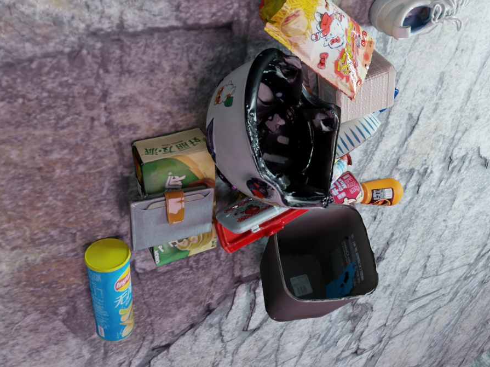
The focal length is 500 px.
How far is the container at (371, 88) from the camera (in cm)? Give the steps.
Opposite edges: (320, 98), (393, 66)
Actual span across the view ≈ 14.1 cm
Apparent span = √((393 − 320)² + (98 − 66)²) = 80 px
Distance = focal length × actual span / apparent span = 500 × 14.1 / 80 = 88.1 cm
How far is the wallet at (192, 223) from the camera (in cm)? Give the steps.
Opposite edges: (130, 227), (213, 206)
Actual span across the view ≈ 13.4 cm
Apparent span = √((213 − 130)² + (227 − 206)²) = 86 px
Distance = focal length × actual span / apparent span = 500 × 13.4 / 86 = 77.9 cm
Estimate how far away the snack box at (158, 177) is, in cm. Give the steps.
Opposite edges: (168, 134), (191, 255)
Actual span across the view ≈ 20.8 cm
Apparent span = √((191 − 168)² + (255 − 134)²) = 123 px
Distance = focal length × actual span / apparent span = 500 × 20.8 / 123 = 84.6 cm
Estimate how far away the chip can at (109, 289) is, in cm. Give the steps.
Opposite edges: (107, 237), (112, 340)
Actual span across the view ≈ 18.4 cm
Apparent span = √((112 − 107)² + (340 − 237)²) = 103 px
Distance = focal length × actual span / apparent span = 500 × 18.4 / 103 = 89.3 cm
